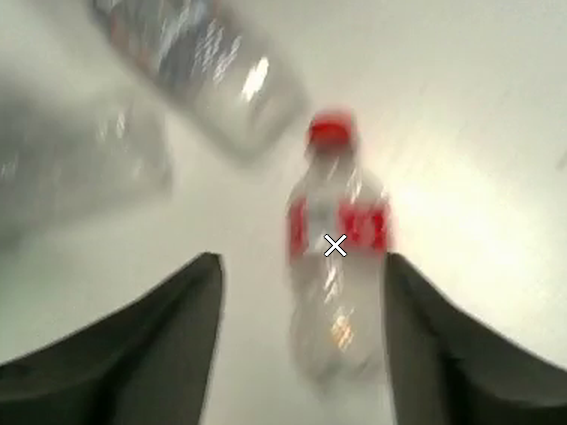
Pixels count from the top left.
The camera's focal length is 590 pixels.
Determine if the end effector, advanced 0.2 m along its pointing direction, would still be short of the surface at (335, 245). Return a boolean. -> False
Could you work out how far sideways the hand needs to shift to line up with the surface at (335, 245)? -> 0.01 m right
